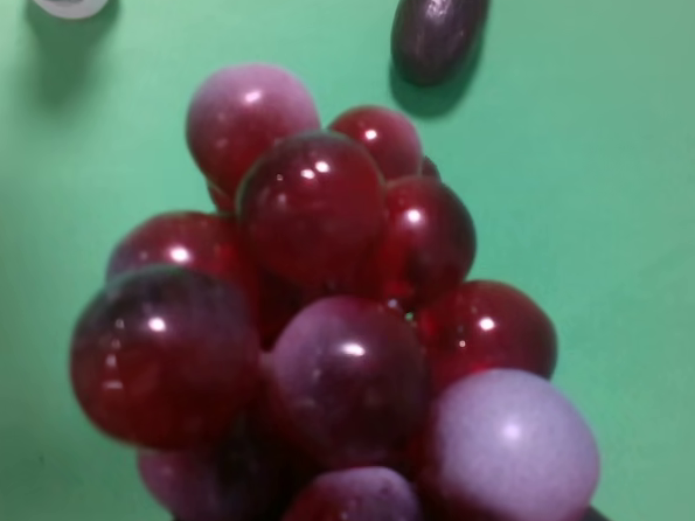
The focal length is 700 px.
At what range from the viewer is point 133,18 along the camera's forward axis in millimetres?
365

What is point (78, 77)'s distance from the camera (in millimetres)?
352

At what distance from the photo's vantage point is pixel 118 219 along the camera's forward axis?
0.335 m

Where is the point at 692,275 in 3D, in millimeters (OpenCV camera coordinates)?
(177, 8, 364)

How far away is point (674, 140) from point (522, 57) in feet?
0.305

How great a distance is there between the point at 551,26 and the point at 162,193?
228 millimetres

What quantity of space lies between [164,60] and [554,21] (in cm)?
21.1

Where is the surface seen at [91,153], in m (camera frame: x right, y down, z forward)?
(-0.123, -0.052, 0.342)

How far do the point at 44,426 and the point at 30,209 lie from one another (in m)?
0.100

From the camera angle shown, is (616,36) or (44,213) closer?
(44,213)

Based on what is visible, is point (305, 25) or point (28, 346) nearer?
point (28, 346)

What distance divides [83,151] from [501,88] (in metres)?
0.215

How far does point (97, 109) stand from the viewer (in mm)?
349

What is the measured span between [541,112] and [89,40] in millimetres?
236

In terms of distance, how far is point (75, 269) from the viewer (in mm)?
325

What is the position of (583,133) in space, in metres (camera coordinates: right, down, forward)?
(0.125, -0.067, 0.376)

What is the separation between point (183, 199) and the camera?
1.119 ft

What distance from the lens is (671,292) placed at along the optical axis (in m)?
0.360

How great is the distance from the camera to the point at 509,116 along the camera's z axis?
373 millimetres

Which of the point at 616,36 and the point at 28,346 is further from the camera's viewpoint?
the point at 616,36

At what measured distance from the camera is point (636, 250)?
36.3cm
